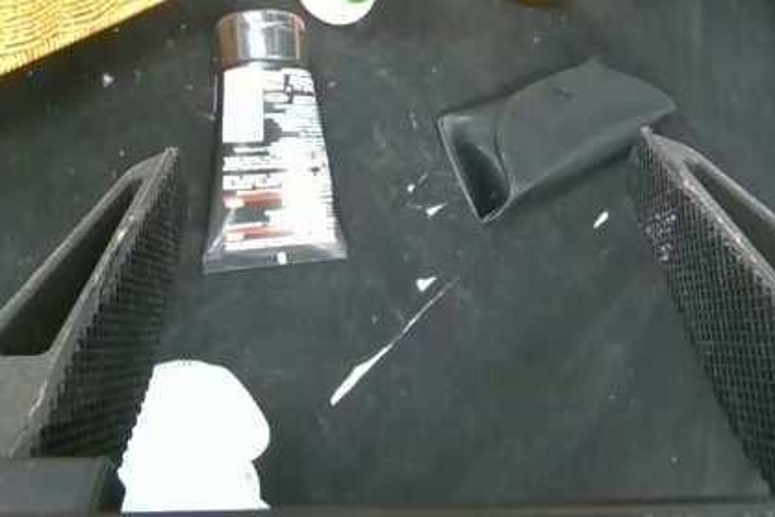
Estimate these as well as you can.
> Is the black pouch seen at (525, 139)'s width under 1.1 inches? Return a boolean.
False
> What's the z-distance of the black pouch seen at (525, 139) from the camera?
Approximately 37.3 centimetres.
